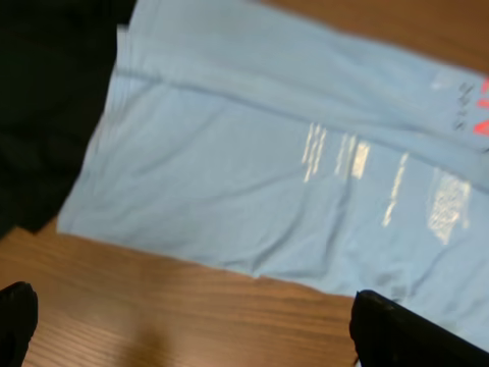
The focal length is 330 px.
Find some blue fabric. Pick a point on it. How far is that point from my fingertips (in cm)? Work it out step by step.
Where the fingertips would meet: at (193, 301), depth ≈ 9.5 cm
Blue fabric: at (278, 169), depth ≈ 40.7 cm
Forward = object depth - fingertip depth = 40.7 - 9.5 = 31.2 cm
Right of the fingertips ≈ 10.1 cm
Down from the fingertips ≈ -5.2 cm
Straight-line distance = √(forward² + right² + down²) = √(31.2² + 10.1² + (-5.2)²) = 33.2 cm
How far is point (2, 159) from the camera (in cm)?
34.4
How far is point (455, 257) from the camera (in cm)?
42.4
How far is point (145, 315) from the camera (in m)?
0.39
